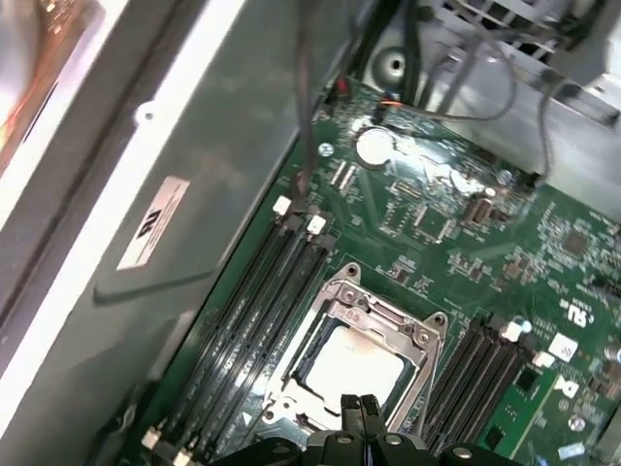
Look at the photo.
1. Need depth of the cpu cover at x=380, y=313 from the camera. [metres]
0.209
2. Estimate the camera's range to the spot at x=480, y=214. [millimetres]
203
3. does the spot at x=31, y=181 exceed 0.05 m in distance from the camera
yes
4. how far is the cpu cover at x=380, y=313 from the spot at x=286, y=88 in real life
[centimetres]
12.3
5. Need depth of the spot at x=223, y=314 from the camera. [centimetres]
21.7
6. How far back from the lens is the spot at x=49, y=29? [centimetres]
24.0
